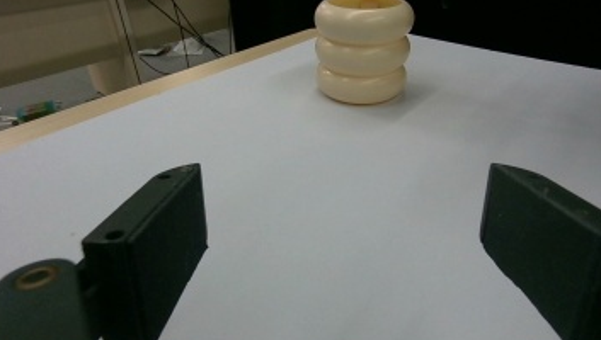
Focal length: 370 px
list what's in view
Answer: gripper jaws, white tabletop, ringed container, cables on the floor
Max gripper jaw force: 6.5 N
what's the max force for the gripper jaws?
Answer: The gripper jaws' max force is 6.5 N.
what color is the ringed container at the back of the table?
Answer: cream / pale yellow
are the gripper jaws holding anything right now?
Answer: No, there's nothing between the jaws.
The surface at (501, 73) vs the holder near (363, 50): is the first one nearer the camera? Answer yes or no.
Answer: No.
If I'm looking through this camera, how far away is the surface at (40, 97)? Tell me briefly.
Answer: It's 190.1cm away.
